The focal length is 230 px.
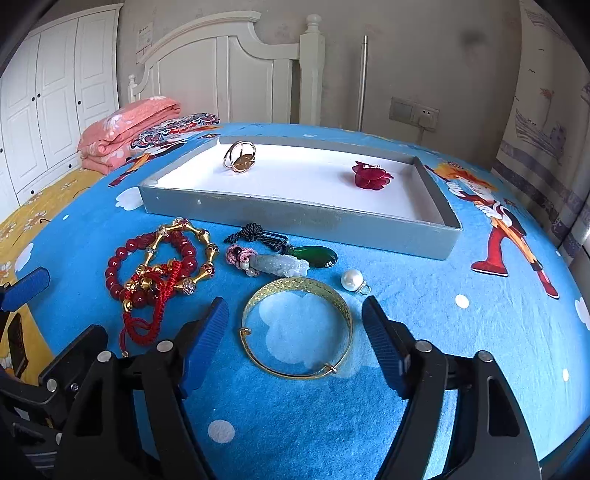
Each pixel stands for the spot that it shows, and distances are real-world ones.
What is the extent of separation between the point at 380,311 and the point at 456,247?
135mm

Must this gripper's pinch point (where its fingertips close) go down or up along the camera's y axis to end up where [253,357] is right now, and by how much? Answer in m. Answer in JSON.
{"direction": "down", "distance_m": 0.020}

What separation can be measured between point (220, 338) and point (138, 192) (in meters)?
0.249

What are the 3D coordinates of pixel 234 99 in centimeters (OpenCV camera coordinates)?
(-27.9, -65.1, 85.1)

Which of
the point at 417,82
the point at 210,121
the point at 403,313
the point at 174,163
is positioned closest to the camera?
the point at 403,313

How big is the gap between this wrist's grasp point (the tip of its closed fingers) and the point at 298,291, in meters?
0.011

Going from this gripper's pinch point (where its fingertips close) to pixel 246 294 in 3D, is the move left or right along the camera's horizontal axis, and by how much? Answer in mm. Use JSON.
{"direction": "left", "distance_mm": 31}

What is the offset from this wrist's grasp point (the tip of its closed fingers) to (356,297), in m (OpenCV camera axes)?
(0.036, -0.004, 0.004)

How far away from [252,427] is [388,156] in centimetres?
31.0

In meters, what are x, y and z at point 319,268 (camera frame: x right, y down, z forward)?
(0.015, 0.017, 0.151)

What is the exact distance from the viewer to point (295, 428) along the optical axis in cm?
7.6

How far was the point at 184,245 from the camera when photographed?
152mm

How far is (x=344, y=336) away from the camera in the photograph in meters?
0.113

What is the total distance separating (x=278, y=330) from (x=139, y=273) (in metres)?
0.098

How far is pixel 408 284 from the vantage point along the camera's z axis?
141mm

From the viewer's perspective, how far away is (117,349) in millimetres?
94

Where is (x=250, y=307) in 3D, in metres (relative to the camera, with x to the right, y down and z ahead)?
(-0.026, 0.036, 0.124)

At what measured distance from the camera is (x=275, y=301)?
131 mm

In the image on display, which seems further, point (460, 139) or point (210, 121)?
point (210, 121)

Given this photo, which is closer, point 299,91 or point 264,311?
point 264,311

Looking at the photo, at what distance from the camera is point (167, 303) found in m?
0.124

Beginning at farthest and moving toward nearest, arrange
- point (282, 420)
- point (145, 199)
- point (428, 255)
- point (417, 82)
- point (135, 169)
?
point (417, 82) > point (135, 169) > point (145, 199) > point (428, 255) > point (282, 420)

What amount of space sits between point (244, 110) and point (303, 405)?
3.445ft

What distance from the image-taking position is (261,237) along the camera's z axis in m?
0.168

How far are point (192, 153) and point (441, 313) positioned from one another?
0.312 metres

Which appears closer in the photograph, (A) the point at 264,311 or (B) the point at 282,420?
(B) the point at 282,420

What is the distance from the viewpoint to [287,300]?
0.432 ft
